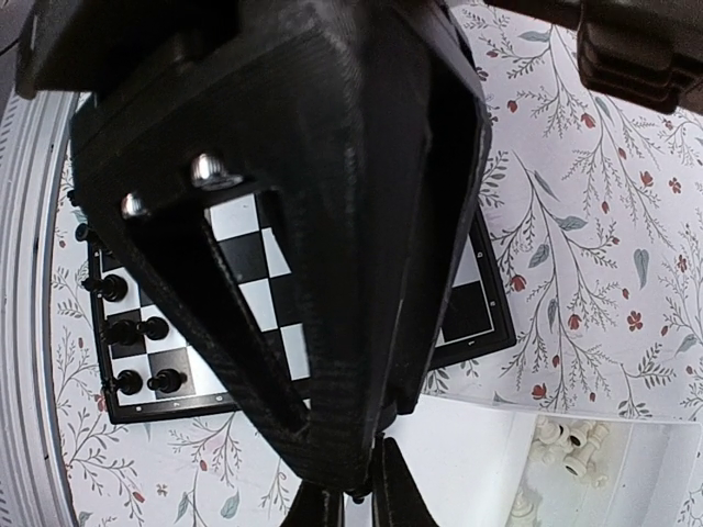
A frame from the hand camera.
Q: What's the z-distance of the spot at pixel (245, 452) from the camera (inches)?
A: 8.7 in
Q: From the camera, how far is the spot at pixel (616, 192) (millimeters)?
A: 251 mm
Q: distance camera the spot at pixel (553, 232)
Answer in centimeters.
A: 24.6 cm
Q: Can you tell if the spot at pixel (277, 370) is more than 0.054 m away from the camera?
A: yep
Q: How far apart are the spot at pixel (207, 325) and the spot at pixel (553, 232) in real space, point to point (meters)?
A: 0.253 m
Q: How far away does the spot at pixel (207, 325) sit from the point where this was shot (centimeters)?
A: 6.3 cm
